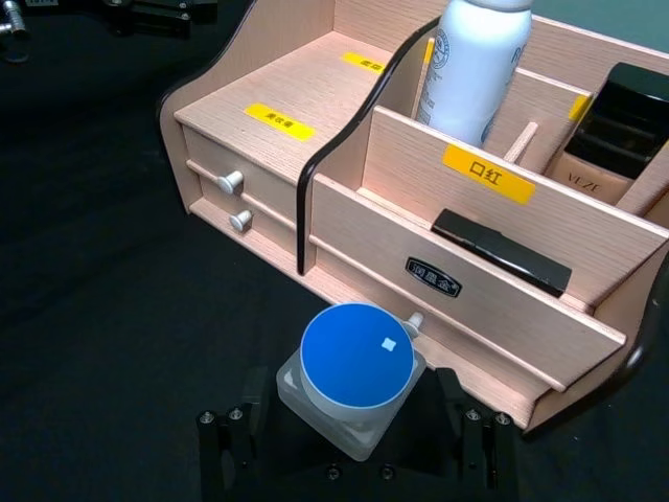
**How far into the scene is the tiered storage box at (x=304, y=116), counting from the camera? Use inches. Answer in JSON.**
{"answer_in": 10.4}

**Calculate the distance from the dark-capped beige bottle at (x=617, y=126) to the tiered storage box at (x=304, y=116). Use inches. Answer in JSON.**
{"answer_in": 6.7}

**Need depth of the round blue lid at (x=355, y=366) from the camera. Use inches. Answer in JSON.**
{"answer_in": 7.4}

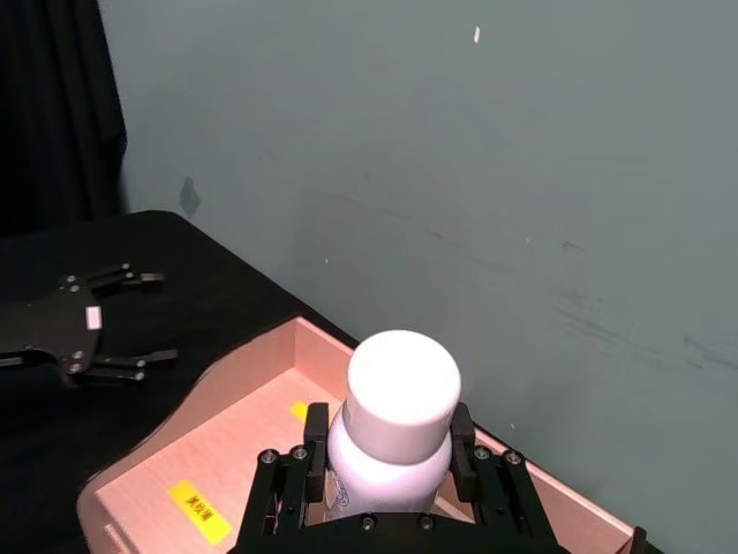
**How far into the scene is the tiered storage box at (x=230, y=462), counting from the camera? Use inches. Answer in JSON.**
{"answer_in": 12.4}

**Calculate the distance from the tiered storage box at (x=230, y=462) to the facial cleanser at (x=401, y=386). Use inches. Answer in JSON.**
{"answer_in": 9.3}

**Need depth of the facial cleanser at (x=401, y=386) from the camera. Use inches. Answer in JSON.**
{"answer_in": 5.1}

